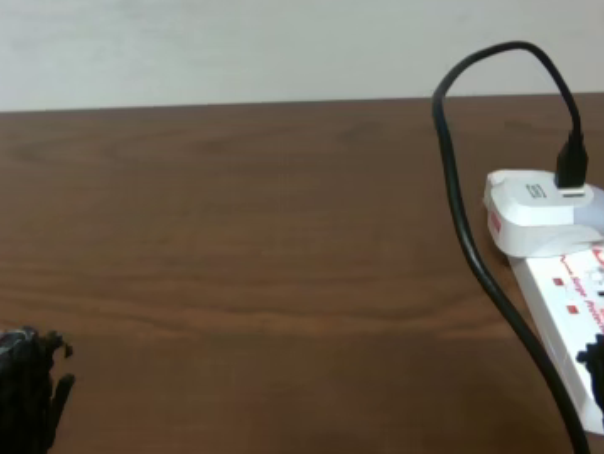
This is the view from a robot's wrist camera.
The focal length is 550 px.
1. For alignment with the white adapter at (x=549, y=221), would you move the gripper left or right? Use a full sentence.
To reach the white adapter at (x=549, y=221), the hand has to go right.
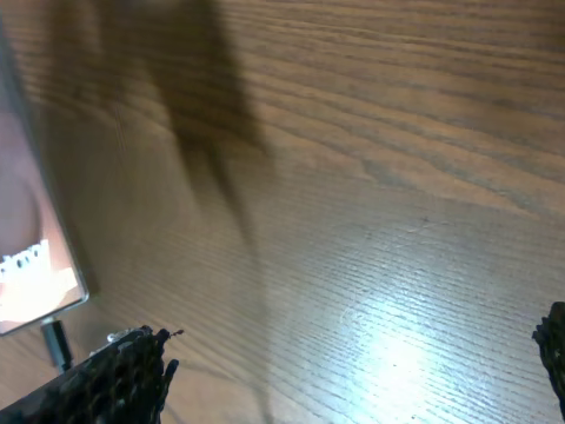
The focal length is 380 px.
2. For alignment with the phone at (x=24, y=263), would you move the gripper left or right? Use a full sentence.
To reach the phone at (x=24, y=263), the hand has to go left.
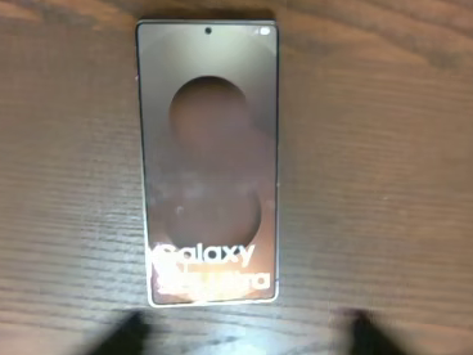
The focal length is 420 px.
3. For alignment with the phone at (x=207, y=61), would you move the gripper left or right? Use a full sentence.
To reach the phone at (x=207, y=61), the hand has to go left.
